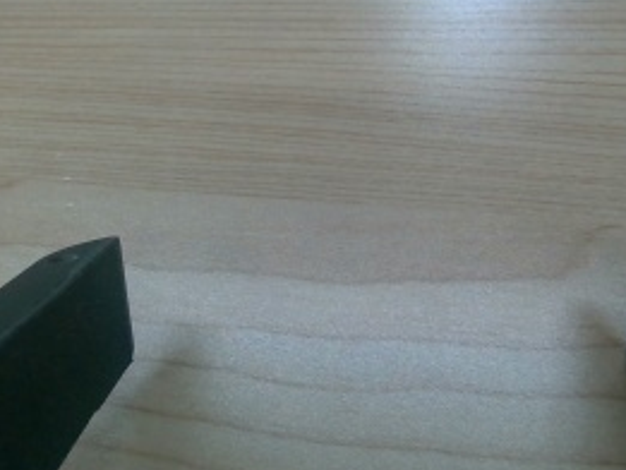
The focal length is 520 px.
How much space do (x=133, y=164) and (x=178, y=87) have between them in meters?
0.025

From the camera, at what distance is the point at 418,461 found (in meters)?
0.091

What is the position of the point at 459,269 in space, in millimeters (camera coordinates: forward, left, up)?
(106, -30, -7)

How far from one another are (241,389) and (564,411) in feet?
0.194

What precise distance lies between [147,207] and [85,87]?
4.5 centimetres

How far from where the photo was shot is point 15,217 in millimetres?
123

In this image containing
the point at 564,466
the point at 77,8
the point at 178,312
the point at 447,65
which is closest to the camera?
the point at 564,466

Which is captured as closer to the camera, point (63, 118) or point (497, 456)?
point (497, 456)

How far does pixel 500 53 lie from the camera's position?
13.3 cm

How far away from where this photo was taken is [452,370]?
0.097m

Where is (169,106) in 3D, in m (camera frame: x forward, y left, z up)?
(0.135, 0.037, 0.033)

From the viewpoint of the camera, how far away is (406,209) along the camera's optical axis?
11.4cm

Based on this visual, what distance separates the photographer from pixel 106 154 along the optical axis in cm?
12.9

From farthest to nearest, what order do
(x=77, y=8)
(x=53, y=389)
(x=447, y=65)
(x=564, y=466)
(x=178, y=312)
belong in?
1. (x=77, y=8)
2. (x=447, y=65)
3. (x=178, y=312)
4. (x=564, y=466)
5. (x=53, y=389)

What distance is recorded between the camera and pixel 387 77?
0.433 ft

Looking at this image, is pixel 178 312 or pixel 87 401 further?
pixel 178 312

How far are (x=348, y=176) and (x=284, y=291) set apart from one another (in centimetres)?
3.1

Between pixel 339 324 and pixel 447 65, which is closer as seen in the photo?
pixel 339 324

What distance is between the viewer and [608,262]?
0.341 feet

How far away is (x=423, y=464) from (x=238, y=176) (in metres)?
0.072

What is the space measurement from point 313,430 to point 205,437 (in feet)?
0.065

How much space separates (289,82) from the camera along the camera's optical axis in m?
0.135

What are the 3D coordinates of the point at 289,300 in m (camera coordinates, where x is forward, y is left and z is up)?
(0.107, 0.005, -0.013)
